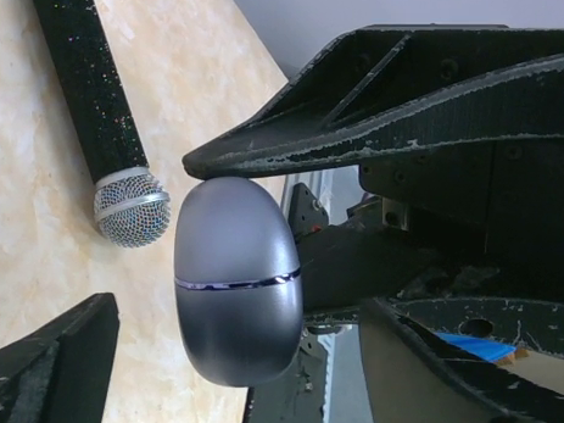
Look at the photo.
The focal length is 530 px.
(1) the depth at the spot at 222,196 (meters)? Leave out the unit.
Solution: 0.113
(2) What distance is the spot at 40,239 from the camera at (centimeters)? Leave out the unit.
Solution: 30.8
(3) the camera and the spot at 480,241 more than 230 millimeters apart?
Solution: no
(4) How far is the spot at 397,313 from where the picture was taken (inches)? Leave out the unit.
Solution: 5.0
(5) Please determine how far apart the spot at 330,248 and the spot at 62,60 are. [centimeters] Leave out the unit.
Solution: 24.8
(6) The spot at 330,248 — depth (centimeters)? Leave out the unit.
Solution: 18.8
